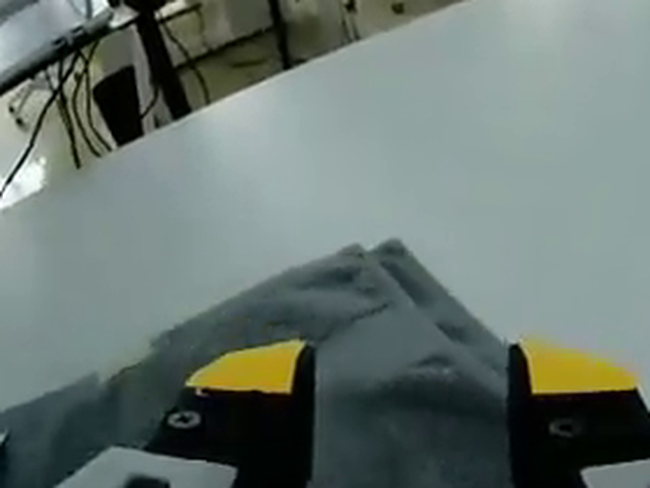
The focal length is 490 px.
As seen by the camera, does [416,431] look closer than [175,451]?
No

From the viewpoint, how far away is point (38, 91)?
117.36 inches

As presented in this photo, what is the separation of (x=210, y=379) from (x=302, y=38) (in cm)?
266.9

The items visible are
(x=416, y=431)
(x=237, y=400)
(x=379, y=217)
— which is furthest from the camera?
(x=379, y=217)

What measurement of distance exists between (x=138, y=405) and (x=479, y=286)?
20.9 cm

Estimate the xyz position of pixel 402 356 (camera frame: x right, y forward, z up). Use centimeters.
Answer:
(3.9, 25.1, -6.0)

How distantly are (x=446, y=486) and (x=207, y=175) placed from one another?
1.024 ft

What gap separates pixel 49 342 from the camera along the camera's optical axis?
0.312 m

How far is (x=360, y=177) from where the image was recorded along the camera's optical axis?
0.365 meters

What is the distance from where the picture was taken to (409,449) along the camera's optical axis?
21.3cm

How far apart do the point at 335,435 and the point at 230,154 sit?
0.913 ft

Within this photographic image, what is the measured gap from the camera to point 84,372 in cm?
28.9

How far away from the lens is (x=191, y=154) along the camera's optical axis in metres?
0.445

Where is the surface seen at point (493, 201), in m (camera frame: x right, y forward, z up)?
(0.113, 0.316, 0.027)

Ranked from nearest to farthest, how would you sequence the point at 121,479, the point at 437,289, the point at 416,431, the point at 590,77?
the point at 121,479 < the point at 416,431 < the point at 437,289 < the point at 590,77

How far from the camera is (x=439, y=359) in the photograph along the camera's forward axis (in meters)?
0.244

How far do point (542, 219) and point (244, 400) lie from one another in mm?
258

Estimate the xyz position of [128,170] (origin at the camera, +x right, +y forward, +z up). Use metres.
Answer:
(-0.192, 0.449, 0.062)

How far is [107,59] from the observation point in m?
2.106

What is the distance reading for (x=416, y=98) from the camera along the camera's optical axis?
16.83 inches

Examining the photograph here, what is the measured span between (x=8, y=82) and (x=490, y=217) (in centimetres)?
49.1

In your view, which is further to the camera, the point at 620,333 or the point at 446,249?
the point at 446,249

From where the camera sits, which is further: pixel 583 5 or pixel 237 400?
pixel 583 5
